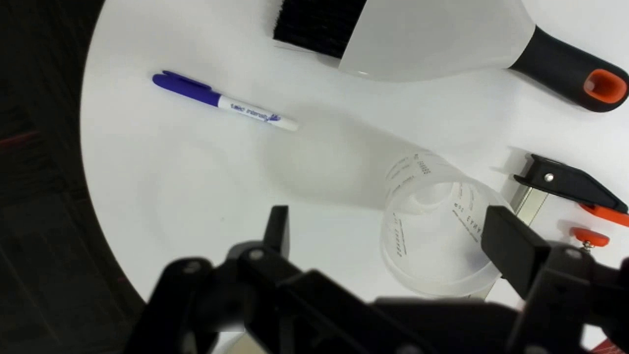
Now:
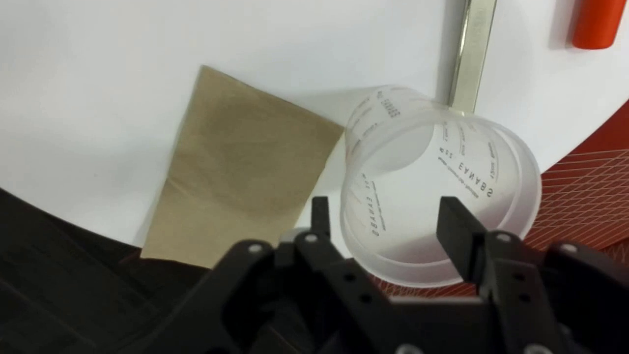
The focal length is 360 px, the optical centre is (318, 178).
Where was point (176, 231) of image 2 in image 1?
out of view
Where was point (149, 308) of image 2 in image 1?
[122, 327]
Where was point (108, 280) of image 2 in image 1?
[99, 290]
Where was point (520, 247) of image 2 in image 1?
on the gripper
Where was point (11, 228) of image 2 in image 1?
[37, 220]
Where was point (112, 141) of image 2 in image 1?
hidden
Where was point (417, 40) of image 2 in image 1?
hidden
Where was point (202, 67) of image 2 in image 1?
hidden
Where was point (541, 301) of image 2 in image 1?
on the gripper
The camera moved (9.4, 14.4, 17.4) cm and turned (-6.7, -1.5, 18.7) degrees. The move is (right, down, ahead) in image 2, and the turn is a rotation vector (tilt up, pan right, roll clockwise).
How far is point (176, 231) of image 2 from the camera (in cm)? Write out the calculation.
Same point in image 1: out of view, so can't triangulate
Depth by eye ≈ 28.5 cm
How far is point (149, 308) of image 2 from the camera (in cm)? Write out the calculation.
Same point in image 1: (122, 327)
Lens distortion: small
Corrected for the turn = (122, 327) rotated by (6.7, 1.5, -18.7) degrees = (191, 328)
Shift in x = 191 - 149 = 42 px
Pixels from centre = 191 - 318 = -127 px
Depth = (focal length · move right - pixels from centre · move ahead) / shift = (360 · 9.4 - (-127) · 17.4) / 42 = (3384 - (-2209.8)) / 42 = 5593.8 / 42 = 133.2 cm
